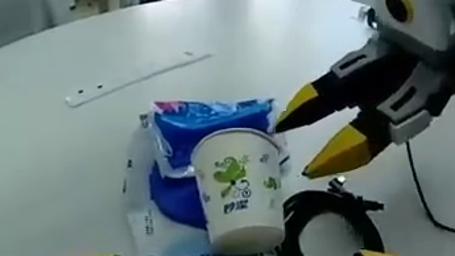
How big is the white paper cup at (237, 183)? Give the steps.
Real size ≈ 9.4 cm
Edges: (231, 130), (247, 254)
Apparent size = √((247 − 231)² + (254 − 130)²) = 125 px
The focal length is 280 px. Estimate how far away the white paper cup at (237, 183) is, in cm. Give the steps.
Distance = focal length × real size / apparent size = 280 × 9.4 / 125 = 21.1 cm
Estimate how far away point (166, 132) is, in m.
0.264
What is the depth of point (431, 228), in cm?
23.2
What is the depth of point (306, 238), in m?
0.230
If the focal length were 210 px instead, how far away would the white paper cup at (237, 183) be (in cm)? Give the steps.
Distance = focal length × real size / apparent size = 210 × 9.4 / 125 = 15.8 cm
